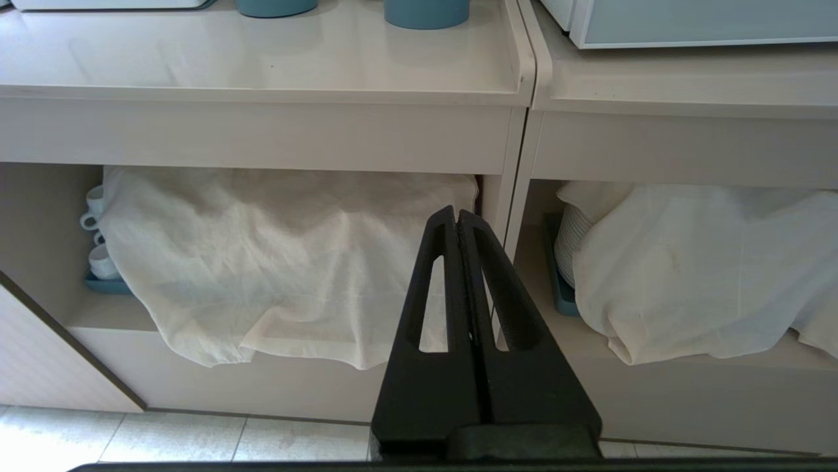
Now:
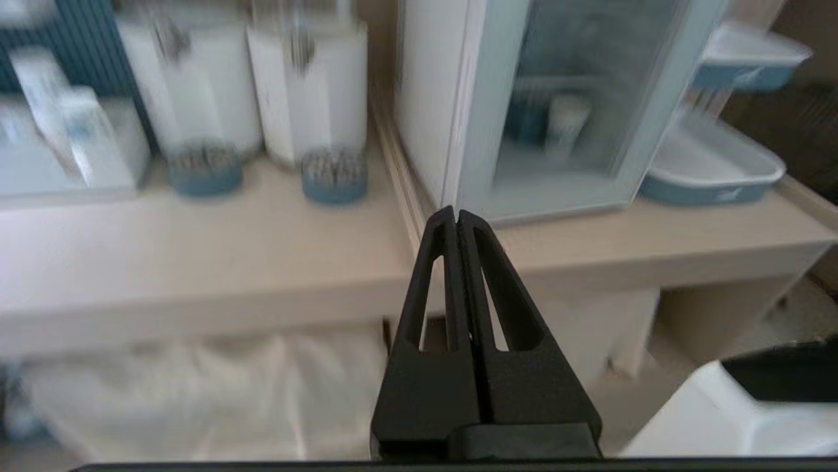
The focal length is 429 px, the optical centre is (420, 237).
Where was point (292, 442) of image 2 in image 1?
[349, 345]
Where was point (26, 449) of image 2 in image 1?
[103, 296]
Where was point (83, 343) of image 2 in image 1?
[110, 146]
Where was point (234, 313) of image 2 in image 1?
[272, 128]
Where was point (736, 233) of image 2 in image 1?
out of view
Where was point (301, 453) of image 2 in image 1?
[354, 357]
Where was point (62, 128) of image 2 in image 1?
out of view
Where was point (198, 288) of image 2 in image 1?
[228, 82]
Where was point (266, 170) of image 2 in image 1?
[348, 1]
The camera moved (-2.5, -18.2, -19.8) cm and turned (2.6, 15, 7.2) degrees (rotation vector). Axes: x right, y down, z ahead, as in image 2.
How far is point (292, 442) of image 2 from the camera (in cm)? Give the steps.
Match in image 1: (349, 345)
Lens distortion: small
With the camera's turn undone = (349, 345) rotated by (-2.6, -15, -7.2) degrees = (241, 392)
Shift in x = 241 - 292 = -51 px
Pixels from centre = 241 - 420 = -179 px
Depth = (focal length · move right - pixels from centre · move ahead) / shift = (429 · (-2.5) - (-179) · (-19.8)) / (-51) = (-1072.5 - 3544.2) / (-51) = -4616.7 / (-51) = 90.5 cm
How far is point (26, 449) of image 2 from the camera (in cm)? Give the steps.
Match in image 1: (103, 296)
Lens distortion: small
With the camera's turn undone = (103, 296) rotated by (-2.6, -15, -7.2) degrees = (-108, 396)
Shift in x = -108 - 26 = -134 px
Pixels from centre = -108 - 420 = -528 px
Depth = (focal length · move right - pixels from centre · move ahead) / shift = (429 · (-2.5) - (-528) · (-19.8)) / (-134) = (-1072.5 - 10454.4) / (-134) = -11526.9 / (-134) = 86.0 cm
